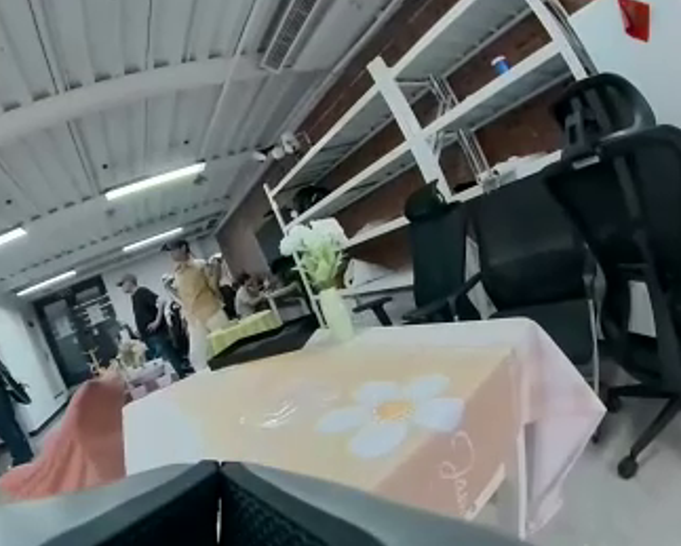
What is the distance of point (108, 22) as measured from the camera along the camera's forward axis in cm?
138.4

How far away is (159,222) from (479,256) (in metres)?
4.704

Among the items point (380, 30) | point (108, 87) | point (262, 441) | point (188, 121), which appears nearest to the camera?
point (262, 441)

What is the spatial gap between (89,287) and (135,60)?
369.8 centimetres

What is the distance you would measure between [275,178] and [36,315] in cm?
455.0

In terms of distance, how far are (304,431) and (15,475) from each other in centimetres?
147.4

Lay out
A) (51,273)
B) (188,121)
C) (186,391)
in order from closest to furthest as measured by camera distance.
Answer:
(186,391), (188,121), (51,273)

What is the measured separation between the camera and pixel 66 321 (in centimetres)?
358.8

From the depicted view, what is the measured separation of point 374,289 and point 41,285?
478.8cm

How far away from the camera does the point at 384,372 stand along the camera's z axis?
49.9 cm

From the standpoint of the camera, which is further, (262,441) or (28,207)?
(28,207)

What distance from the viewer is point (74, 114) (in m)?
1.666

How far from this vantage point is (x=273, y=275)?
498.9 centimetres

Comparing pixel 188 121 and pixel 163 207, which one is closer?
pixel 188 121

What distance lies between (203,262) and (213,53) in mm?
1902

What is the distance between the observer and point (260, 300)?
14.574 feet

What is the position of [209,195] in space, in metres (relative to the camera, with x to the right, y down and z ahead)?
(-2.067, -1.335, 4.876)

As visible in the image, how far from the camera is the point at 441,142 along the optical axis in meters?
2.091

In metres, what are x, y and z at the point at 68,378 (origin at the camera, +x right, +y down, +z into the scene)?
(-4.008, 1.604, 3.438)

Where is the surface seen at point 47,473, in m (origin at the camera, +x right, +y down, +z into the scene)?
(-1.129, 0.838, 0.766)

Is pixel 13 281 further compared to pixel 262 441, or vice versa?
pixel 13 281

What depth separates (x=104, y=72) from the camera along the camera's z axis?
5.695 feet

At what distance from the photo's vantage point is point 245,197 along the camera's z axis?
5011 millimetres
